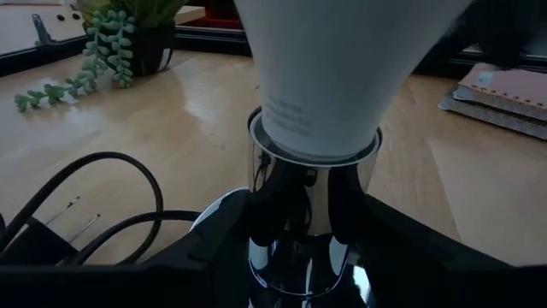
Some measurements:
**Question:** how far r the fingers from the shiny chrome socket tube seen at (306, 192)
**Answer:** 3.0 centimetres.

